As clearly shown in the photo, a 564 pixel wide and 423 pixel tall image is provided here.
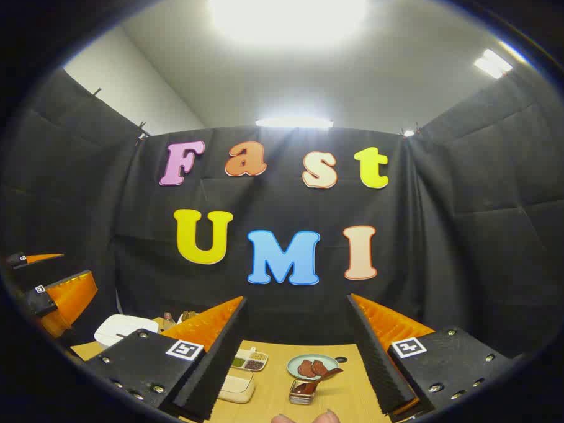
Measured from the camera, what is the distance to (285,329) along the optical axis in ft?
2.766

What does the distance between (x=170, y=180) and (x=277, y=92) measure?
2016 millimetres

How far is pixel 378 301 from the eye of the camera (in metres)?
0.821

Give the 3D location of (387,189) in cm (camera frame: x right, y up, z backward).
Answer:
(57.7, 14.1, -98.1)

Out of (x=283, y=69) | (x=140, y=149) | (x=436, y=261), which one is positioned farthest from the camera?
(x=283, y=69)

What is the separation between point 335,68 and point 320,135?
1.456 metres

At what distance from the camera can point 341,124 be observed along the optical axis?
106.40 inches

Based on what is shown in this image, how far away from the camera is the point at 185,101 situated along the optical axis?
2.268m

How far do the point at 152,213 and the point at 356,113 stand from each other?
108.99 inches

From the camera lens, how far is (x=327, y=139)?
1.088 m

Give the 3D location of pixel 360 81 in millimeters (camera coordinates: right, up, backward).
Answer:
(893, 1774, -1752)

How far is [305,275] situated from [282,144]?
0.804 m

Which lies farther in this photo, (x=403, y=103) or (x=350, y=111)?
(x=350, y=111)

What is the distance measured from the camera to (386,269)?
2.822 feet

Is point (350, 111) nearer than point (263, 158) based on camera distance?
No

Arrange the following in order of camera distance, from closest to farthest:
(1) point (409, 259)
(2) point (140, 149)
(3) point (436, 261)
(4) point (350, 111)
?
(3) point (436, 261)
(1) point (409, 259)
(2) point (140, 149)
(4) point (350, 111)

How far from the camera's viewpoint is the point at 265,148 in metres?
1.072

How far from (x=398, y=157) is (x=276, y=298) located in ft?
3.713

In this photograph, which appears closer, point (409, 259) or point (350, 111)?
point (409, 259)

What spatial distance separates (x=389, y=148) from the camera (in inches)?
41.44

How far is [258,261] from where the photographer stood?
93.0cm

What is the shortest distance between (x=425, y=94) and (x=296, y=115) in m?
1.905

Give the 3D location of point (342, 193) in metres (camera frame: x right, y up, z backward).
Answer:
(0.313, 0.105, -0.993)
